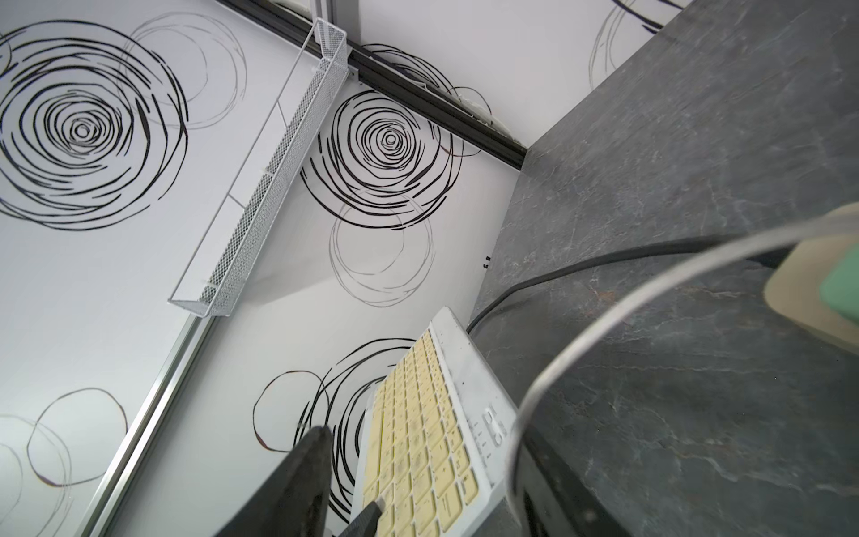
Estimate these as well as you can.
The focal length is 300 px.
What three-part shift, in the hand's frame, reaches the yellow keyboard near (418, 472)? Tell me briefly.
0.002 meters to the left, 0.100 meters down and 0.050 meters forward in the hand's frame.
